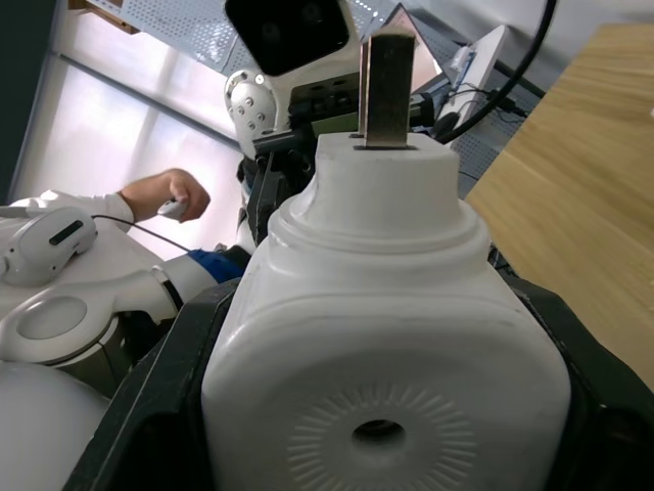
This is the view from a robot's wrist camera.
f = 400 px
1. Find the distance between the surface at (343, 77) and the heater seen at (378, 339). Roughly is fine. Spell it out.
Six inches
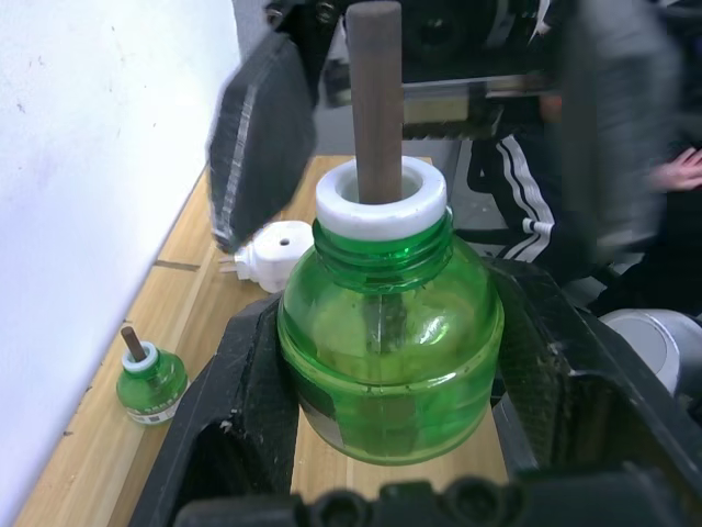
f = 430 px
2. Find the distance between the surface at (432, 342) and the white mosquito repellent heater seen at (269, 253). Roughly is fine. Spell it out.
Eleven inches
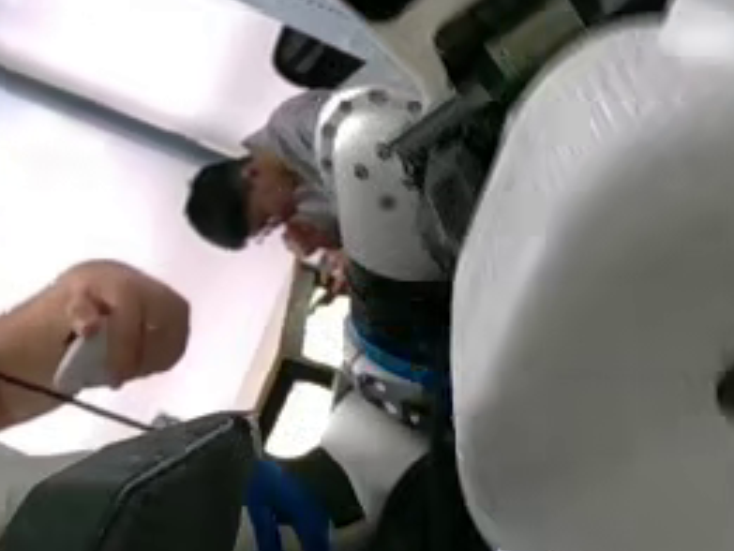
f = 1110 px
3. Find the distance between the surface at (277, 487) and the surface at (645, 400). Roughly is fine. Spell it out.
Twelve inches
